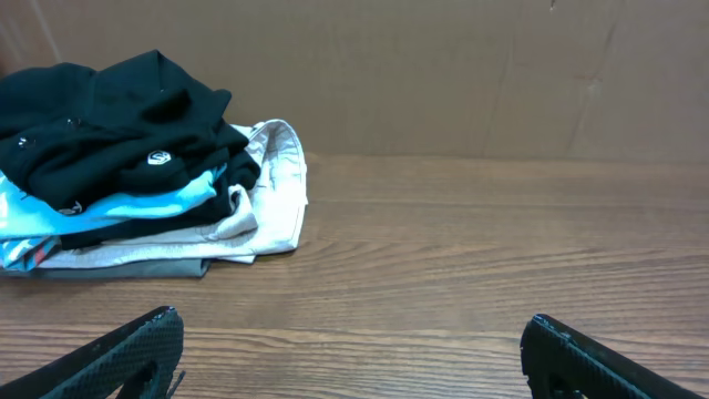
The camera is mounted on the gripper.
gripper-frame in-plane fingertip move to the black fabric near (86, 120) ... Left 8.8 in, then up 0.1 in
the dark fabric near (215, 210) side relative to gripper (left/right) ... Left
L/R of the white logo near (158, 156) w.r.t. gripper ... Left
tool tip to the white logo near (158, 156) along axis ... 8.6 in
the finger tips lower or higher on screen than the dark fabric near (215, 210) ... Lower
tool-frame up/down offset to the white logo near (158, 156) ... Down 1.1 in
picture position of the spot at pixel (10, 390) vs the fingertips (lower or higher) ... Lower
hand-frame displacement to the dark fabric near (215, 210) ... Left 5.1 in, then down 3.3 in, then forward 8.9 in
